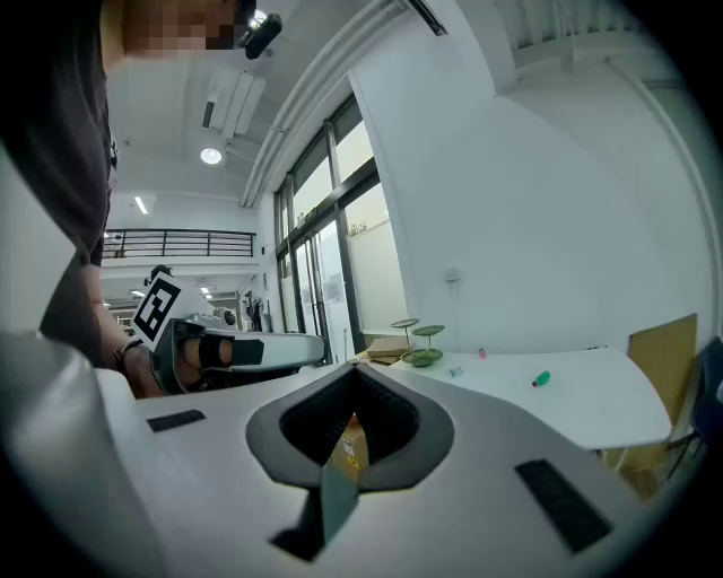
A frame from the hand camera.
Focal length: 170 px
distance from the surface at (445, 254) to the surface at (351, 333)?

1.56 m

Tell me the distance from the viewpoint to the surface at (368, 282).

2.05 m

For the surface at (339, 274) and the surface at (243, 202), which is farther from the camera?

The surface at (243, 202)

